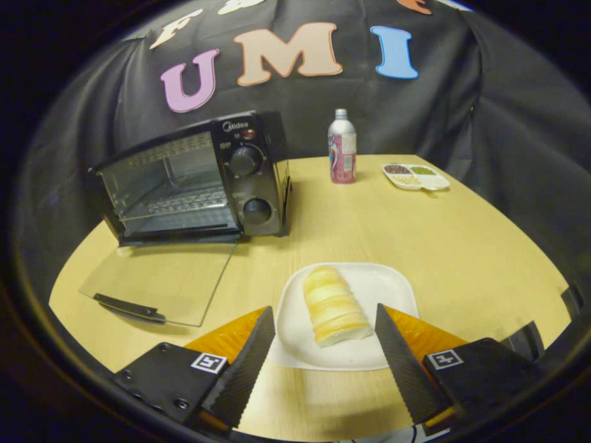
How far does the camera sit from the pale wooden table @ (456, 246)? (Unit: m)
It's roughly 0.244 meters from the lens.
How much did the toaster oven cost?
I can't tell from the photo.
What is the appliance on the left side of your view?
It is a black toaster oven.
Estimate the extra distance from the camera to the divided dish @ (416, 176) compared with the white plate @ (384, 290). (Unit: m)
0.236 meters.
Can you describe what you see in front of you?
I see a light wooden table with a black toaster oven whose glass door is open, a bottle, a small divided dish and a white plate holding a piece of bread. My two gripper fingers reach in from the bottom. Behind the table hangs dark fabric with colourful letters on it.
